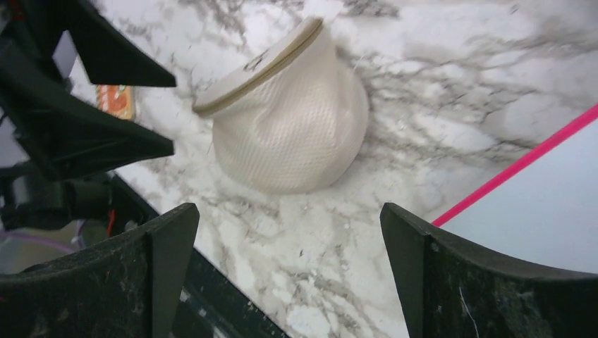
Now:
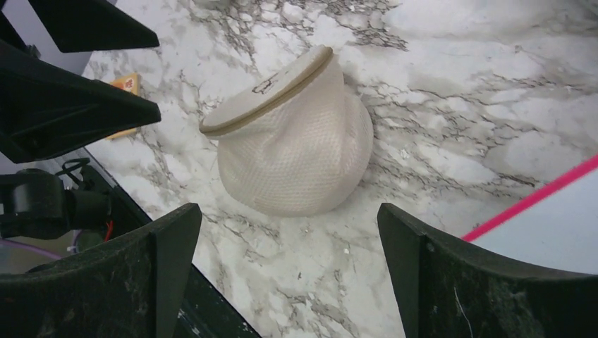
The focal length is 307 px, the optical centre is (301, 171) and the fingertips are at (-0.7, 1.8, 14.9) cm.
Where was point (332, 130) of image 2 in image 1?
[325, 103]
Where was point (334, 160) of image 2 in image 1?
[329, 134]
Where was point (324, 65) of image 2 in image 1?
[314, 35]
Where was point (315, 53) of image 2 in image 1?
[304, 25]
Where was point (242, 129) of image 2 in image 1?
[233, 106]
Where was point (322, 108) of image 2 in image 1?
[314, 81]
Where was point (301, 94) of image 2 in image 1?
[291, 66]
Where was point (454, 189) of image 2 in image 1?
[452, 157]
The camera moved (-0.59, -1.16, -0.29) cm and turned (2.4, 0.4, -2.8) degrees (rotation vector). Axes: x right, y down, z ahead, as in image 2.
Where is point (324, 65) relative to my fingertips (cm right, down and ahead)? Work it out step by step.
In image 1: (314, 35)
Lens distortion: small
With the camera's turn undone = (314, 35) rotated by (-2.4, -0.4, 2.8) degrees = (318, 51)
Disparity in y = 51 - 65 = -14 px
Pixels from centre = 51 - 171 = -120 px
Depth = (focal length * move down - pixels from centre * move ahead) / disparity = (307 * (-1.16) - (-120) * (-0.29)) / (-14) = (-356.12 - 34.8) / (-14) = -390.92 / (-14) = 27.9 cm
Right of the camera = (x - centre x) * depth / focal length = (324 - 301) * 27.9 / 307 = 2.1 cm
Down from the camera = (y - centre y) * depth / focal length = (65 - 171) * 27.9 / 307 = -9.6 cm
Offset = (right, down, depth) - fingertips = (2.1, -9.6, 27.9) - (-0.7, 1.8, 14.9) = (2.8, -11.4, 13.0) cm
Between the fingers? no
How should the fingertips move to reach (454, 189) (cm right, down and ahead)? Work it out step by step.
In image 1: (452, 157)
Lens distortion: small
With the camera's turn undone = (452, 157) rotated by (-2.4, -0.4, 2.8) degrees = (449, 177)
Disparity in y = 177 - 189 = -12 px
Pixels from centre = 177 - 171 = 6 px
Depth = (focal length * move down - pixels from centre * move ahead) / disparity = (307 * (-1.16) - 6 * (-0.29)) / (-12) = (-356.12 - (-1.74)) / (-12) = -354.38 / (-12) = 29.5 cm
Right of the camera: about 14.9 cm
Down from the camera: about 1.7 cm
Offset = (right, down, depth) - fingertips = (14.9, 1.7, 29.5) - (-0.7, 1.8, 14.9) = (15.6, -0.1, 14.6) cm
Between the fingers? no
